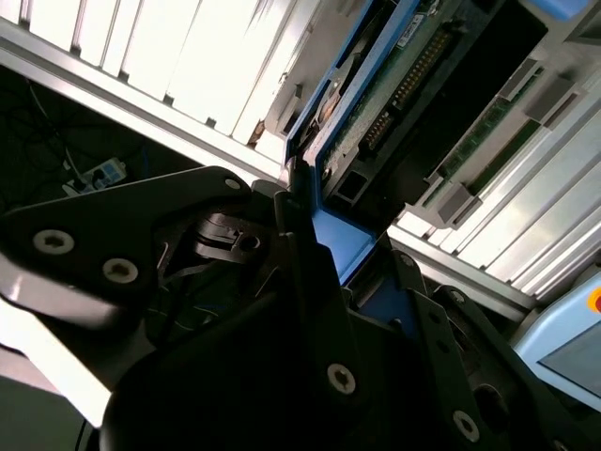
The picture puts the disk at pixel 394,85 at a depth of 11.9 centimeters.
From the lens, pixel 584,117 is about 31.9 centimeters away.
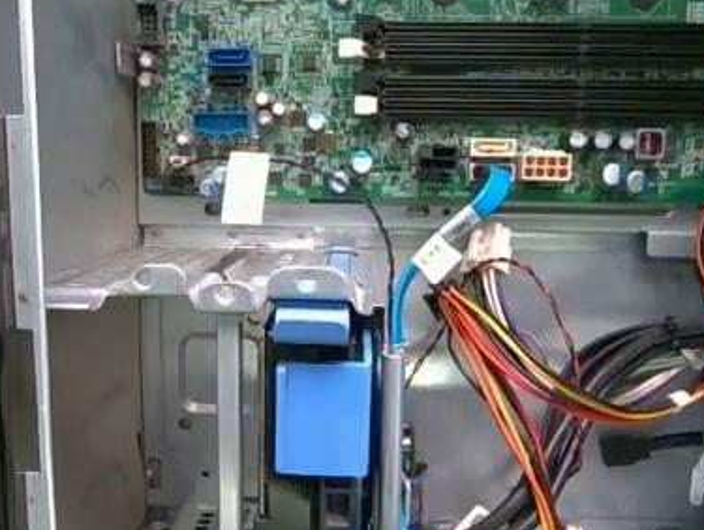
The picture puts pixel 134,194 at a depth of 30.5 centimeters.
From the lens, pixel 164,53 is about 29.4 centimeters away.
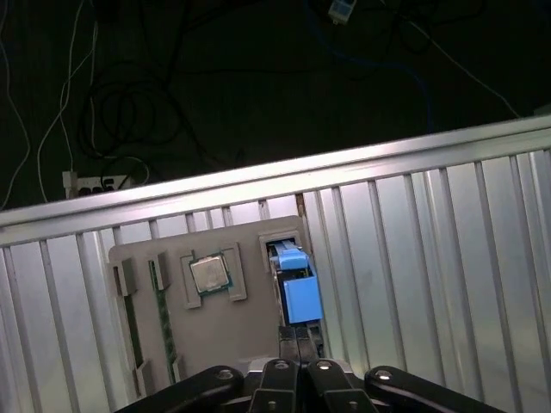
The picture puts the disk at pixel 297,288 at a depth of 20.8 centimeters.
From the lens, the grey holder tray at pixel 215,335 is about 35.9 centimeters away.
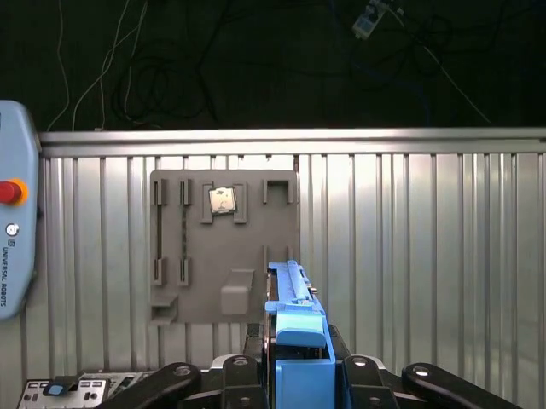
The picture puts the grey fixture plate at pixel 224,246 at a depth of 47.7 centimeters.
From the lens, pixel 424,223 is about 49.2 centimeters away.
